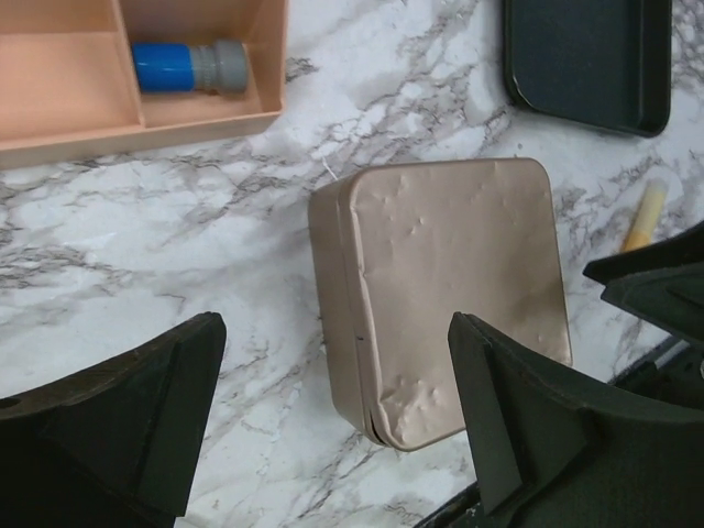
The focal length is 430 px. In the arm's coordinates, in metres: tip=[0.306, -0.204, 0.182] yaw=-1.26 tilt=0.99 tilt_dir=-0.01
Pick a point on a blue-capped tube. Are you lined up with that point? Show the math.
Blue-capped tube: pixel (188, 66)
Going straight down, the gripper lands at: (242, 305)
Offset right in the picture ≈ -0.040 m
Offset up in the picture ≈ 0.144 m
Picture right, in the arm's axes = (cos(yaw), sin(yaw)) = (cos(-1.26), sin(-1.26)) = (0.306, -0.952)
Picture up, in the arm's axes = (-sin(yaw), cos(yaw)) = (0.952, 0.306)
Move = offset right × picture right + offset up × picture up = -0.040 × (0.306, -0.952) + 0.144 × (0.952, 0.306) = (0.125, 0.082) m
New position = tip + move = (0.306, -0.204) + (0.125, 0.082) = (0.431, -0.122) m
Length of the move = √(0.125² + 0.082²) = 0.149 m
Lined up (within 0.02 m)? 0.149 ≥ 0.02, so no
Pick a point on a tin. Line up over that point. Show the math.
Tin: pixel (451, 286)
Going straight down, the gripper lands at: (242, 305)
Offset right in the picture ≈ 0.127 m
Offset up in the picture ≈ 0.013 m
Picture right, in the arm's axes = (cos(yaw), sin(yaw)) = (cos(-1.26), sin(-1.26)) = (0.306, -0.952)
Picture up, in the arm's axes = (-sin(yaw), cos(yaw)) = (0.952, 0.306)
Move = offset right × picture right + offset up × picture up = 0.127 × (0.306, -0.952) + 0.013 × (0.952, 0.306) = (0.051, -0.117) m
New position = tip + move = (0.306, -0.204) + (0.051, -0.117) = (0.357, -0.321) m
Length of the move = √(0.051² + (-0.117)²) = 0.128 m
Lined up before the move (within 0.02 m)? 0.128 ≥ 0.02, so no
